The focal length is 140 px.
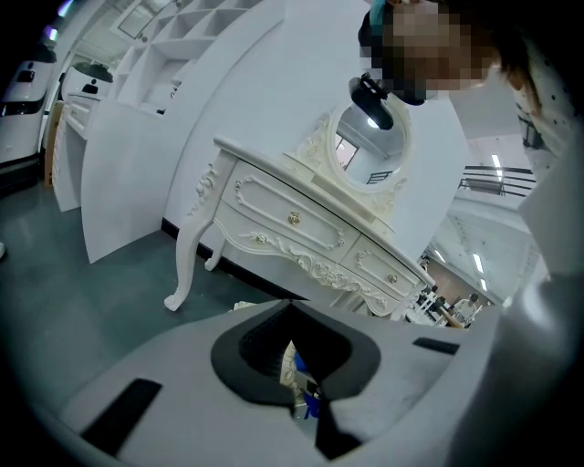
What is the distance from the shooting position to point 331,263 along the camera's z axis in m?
0.415

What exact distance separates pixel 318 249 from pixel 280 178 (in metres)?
0.222

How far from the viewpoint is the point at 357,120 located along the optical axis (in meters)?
0.614

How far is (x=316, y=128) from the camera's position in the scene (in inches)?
24.74

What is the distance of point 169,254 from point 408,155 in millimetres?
1650

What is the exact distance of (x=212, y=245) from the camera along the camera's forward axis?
871 millimetres

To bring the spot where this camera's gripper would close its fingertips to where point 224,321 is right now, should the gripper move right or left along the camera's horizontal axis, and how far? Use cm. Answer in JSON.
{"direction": "left", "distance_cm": 4.9}

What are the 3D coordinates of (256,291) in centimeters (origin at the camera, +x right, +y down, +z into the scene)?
(-24.5, 41.3, 93.1)

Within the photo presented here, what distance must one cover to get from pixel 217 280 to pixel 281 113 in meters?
1.080

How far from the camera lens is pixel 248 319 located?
0.077 meters

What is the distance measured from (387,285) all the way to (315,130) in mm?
789

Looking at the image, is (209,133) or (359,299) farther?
(359,299)

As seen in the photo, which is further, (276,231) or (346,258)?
(346,258)

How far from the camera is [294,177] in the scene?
30.4 centimetres

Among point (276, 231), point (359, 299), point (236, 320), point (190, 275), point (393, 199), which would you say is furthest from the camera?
point (359, 299)

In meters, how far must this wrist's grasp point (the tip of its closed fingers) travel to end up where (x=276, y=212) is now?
0.256

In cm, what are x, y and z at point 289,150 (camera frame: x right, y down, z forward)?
(-0.7, -44.6, 67.5)

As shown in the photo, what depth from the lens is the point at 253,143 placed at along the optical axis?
2.193 feet

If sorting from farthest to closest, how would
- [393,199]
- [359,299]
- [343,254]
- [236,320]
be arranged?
[359,299]
[393,199]
[343,254]
[236,320]

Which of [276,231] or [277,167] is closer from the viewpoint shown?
[277,167]

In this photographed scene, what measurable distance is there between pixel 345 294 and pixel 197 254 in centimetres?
109.4

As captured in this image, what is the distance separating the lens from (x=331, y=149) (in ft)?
2.086

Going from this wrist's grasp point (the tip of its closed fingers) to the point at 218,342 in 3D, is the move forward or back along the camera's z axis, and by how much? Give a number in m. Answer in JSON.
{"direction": "back", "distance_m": 0.058}

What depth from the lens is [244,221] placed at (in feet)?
1.145

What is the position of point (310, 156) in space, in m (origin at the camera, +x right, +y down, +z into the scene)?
(0.101, -0.401, 0.653)

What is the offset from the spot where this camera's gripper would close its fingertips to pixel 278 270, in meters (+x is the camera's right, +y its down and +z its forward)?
(-0.092, 0.196, 0.807)

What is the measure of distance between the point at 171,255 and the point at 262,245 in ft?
2.624
